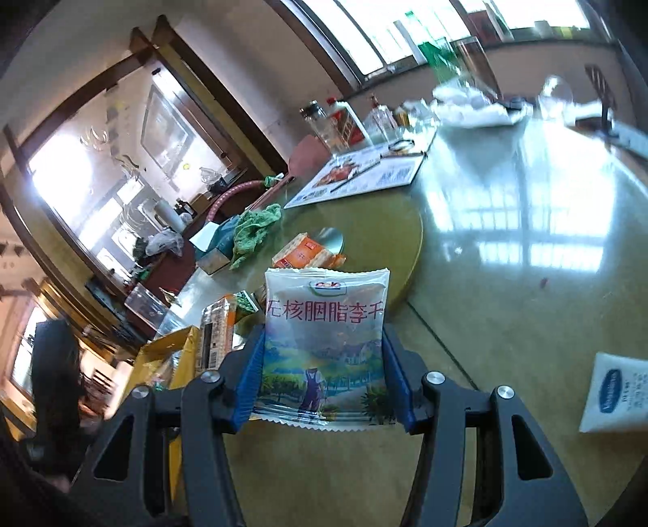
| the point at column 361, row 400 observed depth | 0.093 metres. |
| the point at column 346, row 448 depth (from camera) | 0.163 metres. |
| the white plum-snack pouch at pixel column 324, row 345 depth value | 0.105 metres. |
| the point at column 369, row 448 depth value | 0.154 metres. |
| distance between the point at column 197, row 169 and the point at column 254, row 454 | 1.784 metres. |
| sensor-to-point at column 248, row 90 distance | 1.599 metres. |
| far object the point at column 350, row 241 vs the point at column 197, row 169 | The point at column 197, row 169. |
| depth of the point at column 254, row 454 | 0.198 metres. |
